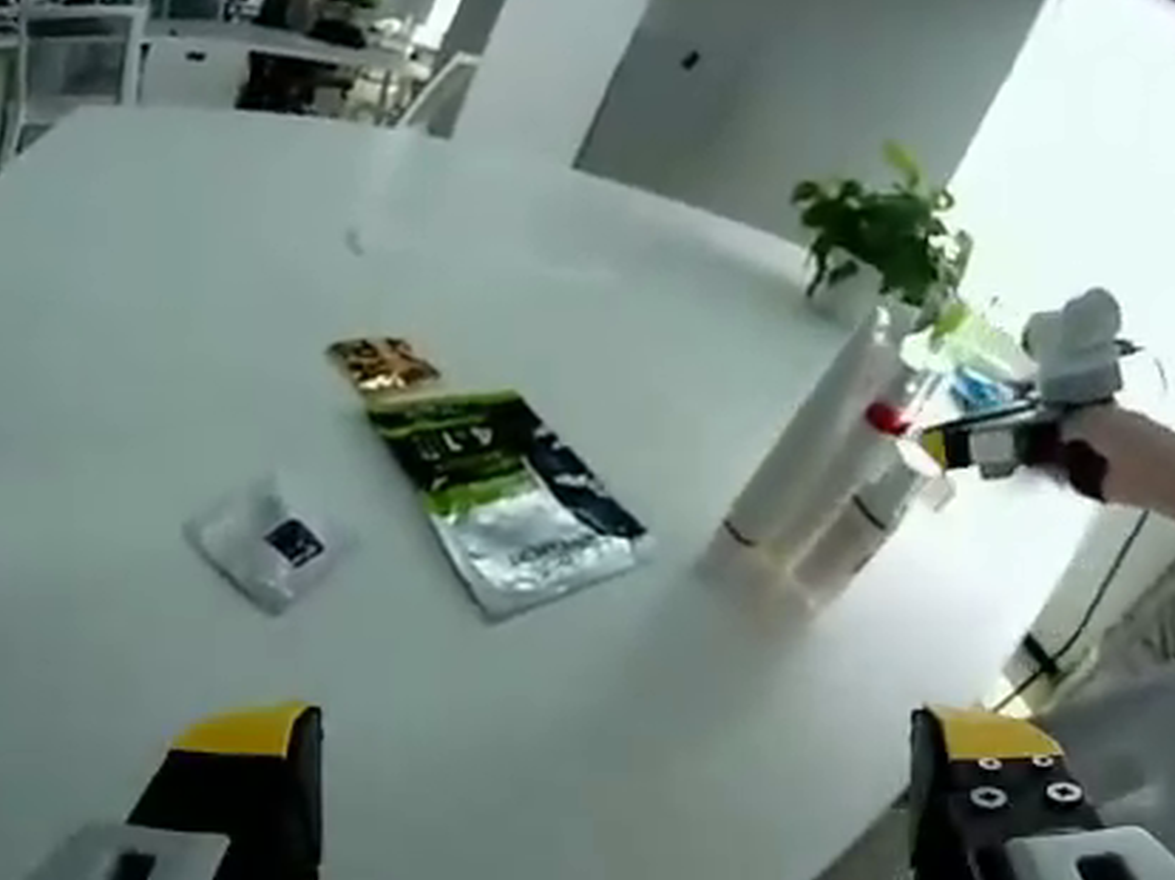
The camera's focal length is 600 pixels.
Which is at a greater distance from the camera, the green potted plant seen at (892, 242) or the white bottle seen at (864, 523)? green potted plant
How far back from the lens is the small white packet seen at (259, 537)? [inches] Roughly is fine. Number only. 9
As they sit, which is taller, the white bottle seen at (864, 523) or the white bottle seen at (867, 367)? white bottle seen at (867, 367)
